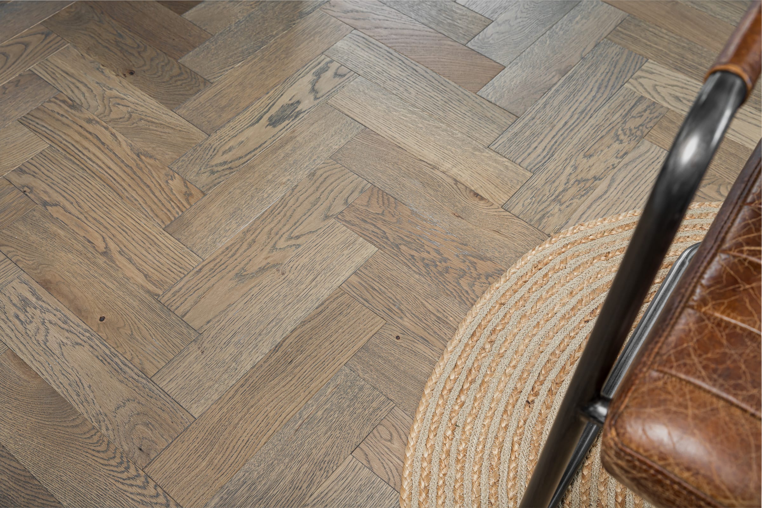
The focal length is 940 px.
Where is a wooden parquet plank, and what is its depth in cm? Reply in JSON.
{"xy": [261, 317], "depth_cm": 147.8}
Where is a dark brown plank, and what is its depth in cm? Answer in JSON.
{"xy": [113, 158], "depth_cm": 165.9}
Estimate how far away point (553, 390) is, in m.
1.380
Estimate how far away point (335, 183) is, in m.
1.621
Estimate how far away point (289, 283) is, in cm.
151.0
